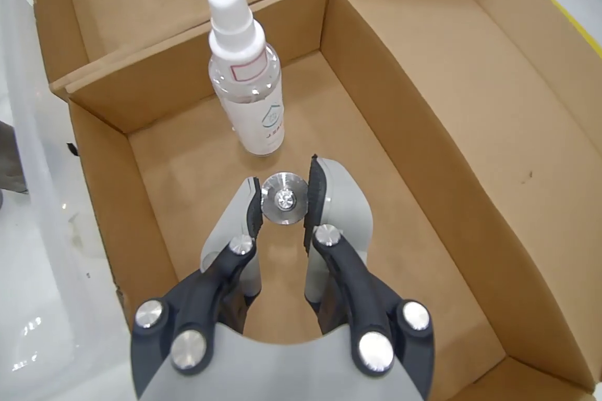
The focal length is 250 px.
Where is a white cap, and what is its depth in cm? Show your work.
Pixel: (229, 5)
Endpoints: (211, 15), (249, 8)
Apparent span = sqrt((249 - 211)**2 + (15 - 8)**2) = 39 px
Real span ~ 1.6 cm
Depth = focal length * real span / apparent span = 250 * 1.6 / 39 = 10.3 cm
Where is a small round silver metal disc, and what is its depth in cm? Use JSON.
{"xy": [283, 205], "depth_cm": 13.1}
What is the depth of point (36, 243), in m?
0.207
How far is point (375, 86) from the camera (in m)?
0.202
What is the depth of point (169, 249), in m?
0.204
